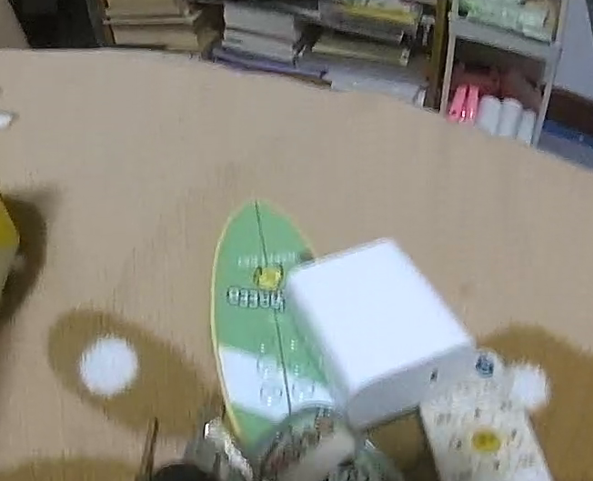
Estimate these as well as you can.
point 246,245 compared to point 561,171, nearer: point 246,245
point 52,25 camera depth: 113 cm
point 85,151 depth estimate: 33 cm
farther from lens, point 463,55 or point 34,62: point 463,55
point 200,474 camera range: 18 cm
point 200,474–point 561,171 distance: 29 cm
